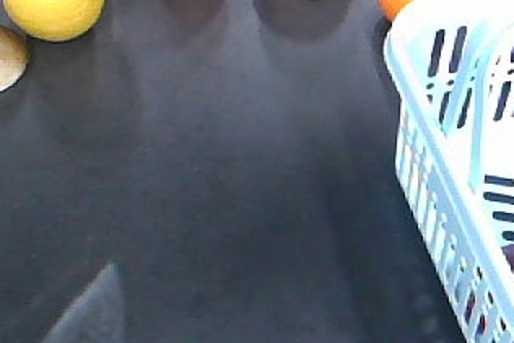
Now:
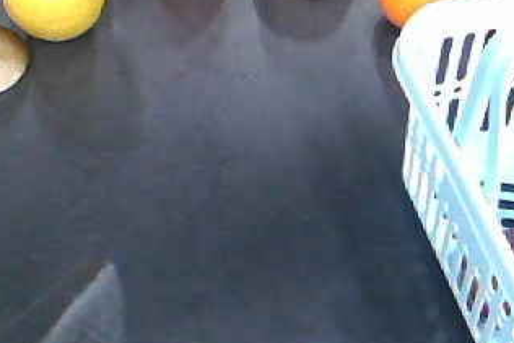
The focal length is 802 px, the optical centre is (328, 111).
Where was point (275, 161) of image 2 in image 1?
[275, 161]
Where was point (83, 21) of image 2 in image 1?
[83, 22]
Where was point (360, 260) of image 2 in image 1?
[359, 260]
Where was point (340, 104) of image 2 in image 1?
[340, 104]
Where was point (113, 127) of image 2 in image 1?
[113, 127]
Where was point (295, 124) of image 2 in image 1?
[294, 124]
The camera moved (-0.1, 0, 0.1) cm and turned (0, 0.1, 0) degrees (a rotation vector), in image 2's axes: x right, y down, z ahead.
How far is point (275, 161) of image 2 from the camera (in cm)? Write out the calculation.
In image 1: (275, 161)
Lens distortion: small
Without the rotation = (275, 161) rotated by (0, -0.1, 0) degrees = (274, 161)
Disparity in x = 274 − 275 = -1 px, too small to triangulate
Depth by eye ≈ 61.3 cm
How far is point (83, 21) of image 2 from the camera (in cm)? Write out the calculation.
In image 1: (83, 22)
Lens distortion: small
Without the rotation = (83, 22) rotated by (0, -0.1, 0) degrees = (81, 22)
Disparity in x = 81 − 83 = -2 px, too small to triangulate
Depth by eye ≈ 66.1 cm
